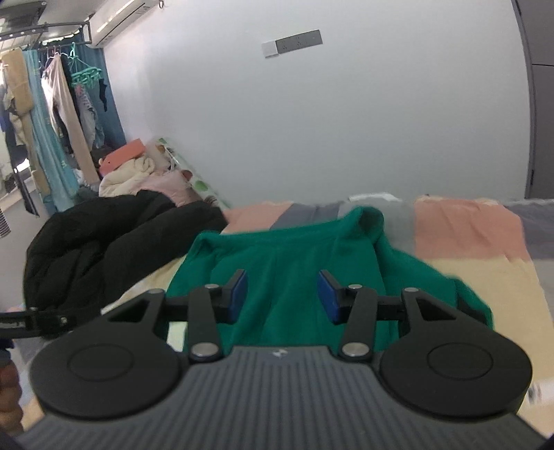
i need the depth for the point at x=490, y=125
1.07 meters
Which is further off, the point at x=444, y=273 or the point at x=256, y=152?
the point at x=256, y=152
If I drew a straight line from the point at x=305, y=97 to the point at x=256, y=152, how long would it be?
0.50 meters
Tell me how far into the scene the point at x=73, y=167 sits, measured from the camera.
1.25 meters
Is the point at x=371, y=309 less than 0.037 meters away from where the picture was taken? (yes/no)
no
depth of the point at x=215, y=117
1.63 meters
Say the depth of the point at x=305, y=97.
1.40 meters
